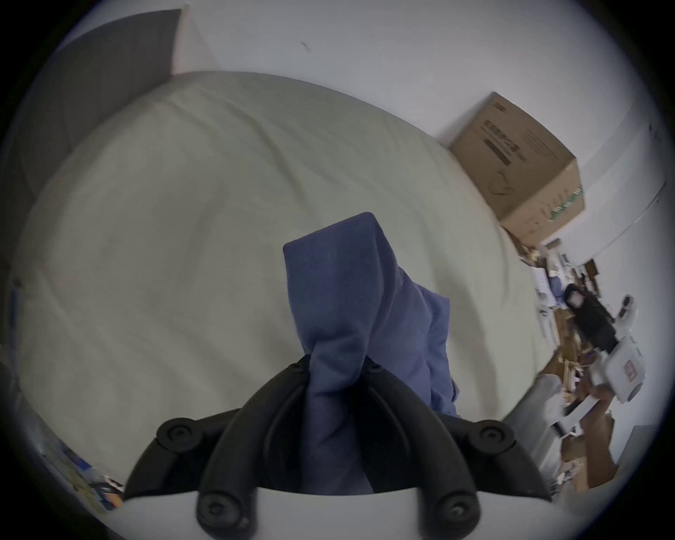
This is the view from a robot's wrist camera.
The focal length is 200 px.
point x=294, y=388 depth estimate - 7.7 centimetres
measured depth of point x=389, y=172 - 39.5 centimetres
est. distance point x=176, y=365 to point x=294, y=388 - 13.3 centimetres
